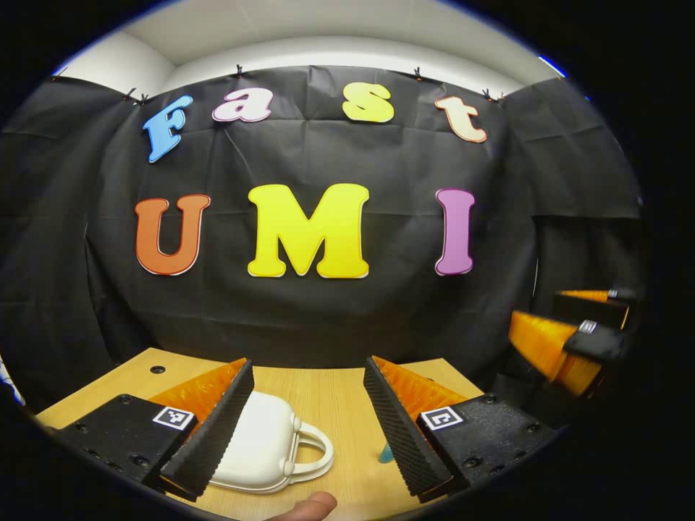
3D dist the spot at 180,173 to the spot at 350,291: 664 millimetres.
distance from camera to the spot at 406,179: 626 millimetres.
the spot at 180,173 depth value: 527 millimetres.
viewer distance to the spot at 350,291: 605 millimetres.
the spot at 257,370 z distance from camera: 571 millimetres.
